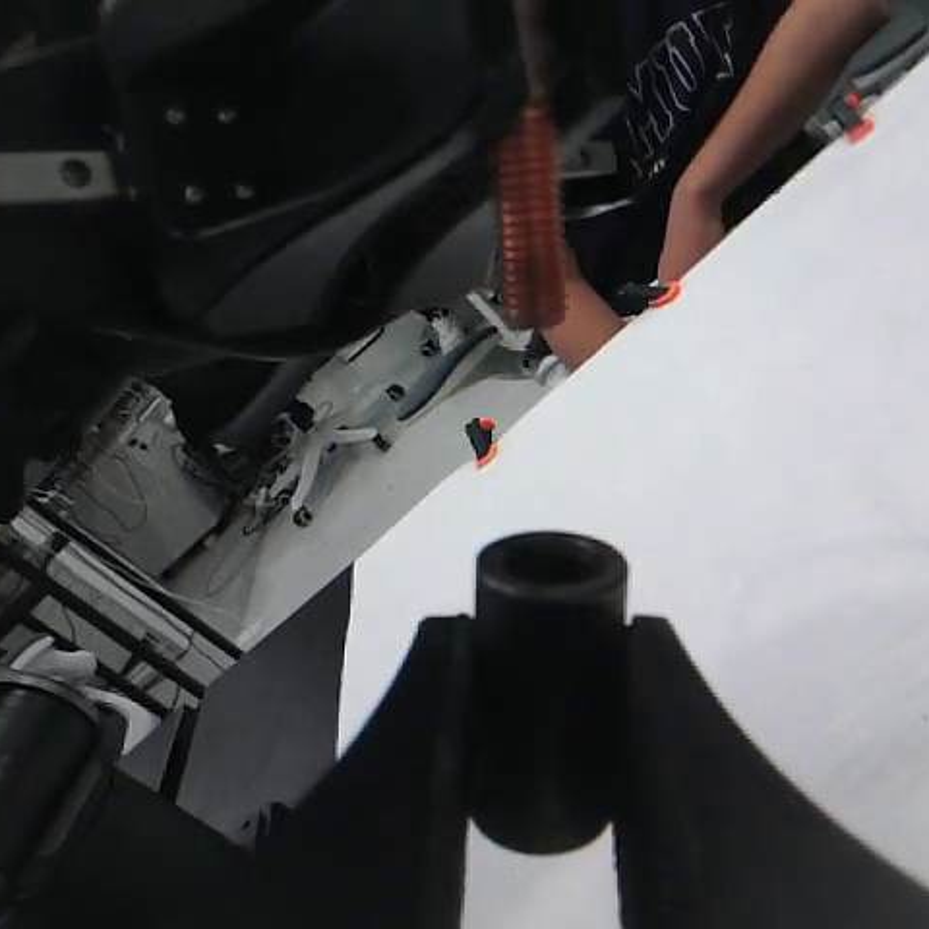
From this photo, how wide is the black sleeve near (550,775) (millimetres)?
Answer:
17 mm.
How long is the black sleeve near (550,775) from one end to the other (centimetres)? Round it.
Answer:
4 cm.
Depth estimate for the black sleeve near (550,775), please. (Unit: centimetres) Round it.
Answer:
10 cm.
